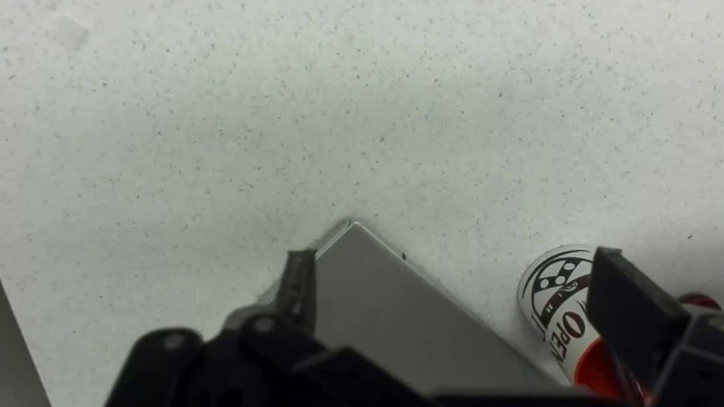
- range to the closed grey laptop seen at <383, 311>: 41.8 cm.
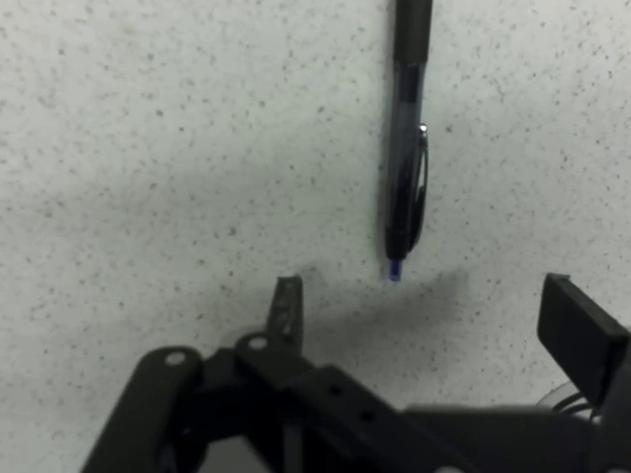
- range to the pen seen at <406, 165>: 17.7 cm.
